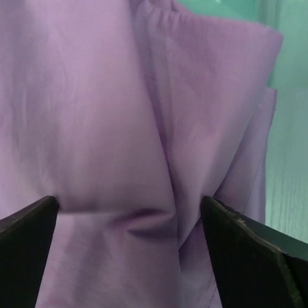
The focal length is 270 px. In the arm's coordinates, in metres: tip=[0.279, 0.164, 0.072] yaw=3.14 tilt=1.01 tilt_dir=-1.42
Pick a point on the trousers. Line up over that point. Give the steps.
Trousers: pixel (129, 220)
Spot straight below the gripper: (128, 201)
Offset right in the picture: about 0.000 m
Offset up in the picture: about -0.010 m
Picture right, in the arm's axes = (cos(yaw), sin(yaw)) = (cos(3.14), sin(3.14)) = (-1.000, 0.002)
Picture up, in the arm's axes = (-sin(yaw), cos(yaw)) = (-0.002, -1.000)
Move = offset right * picture right + offset up * picture up = 0.000 * (-1.000, 0.002) + (-0.010) * (-0.002, -1.000) = (0.000, 0.010) m
New position = tip + move = (0.279, 0.164) + (0.000, 0.010) = (0.279, 0.174) m
Distance to move = sqrt(0.000^2 + 0.010^2) = 0.010 m
Lined up to begin with (within 0.02 m)? 0.010 < 0.02, so yes
